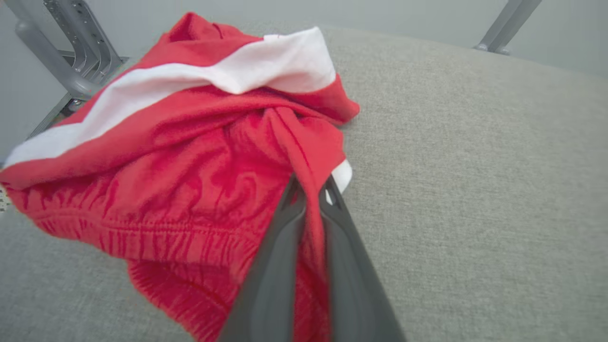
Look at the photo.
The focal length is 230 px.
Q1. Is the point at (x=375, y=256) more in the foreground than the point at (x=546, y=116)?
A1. yes

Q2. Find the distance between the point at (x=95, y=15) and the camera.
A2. 538mm.

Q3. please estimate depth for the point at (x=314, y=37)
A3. 127mm from the camera.

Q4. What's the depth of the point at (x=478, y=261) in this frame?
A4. The point at (x=478, y=261) sits about 127mm away.

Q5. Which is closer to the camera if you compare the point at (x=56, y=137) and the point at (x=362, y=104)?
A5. Closer: the point at (x=56, y=137)

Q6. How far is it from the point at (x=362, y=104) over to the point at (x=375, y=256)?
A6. approx 117mm

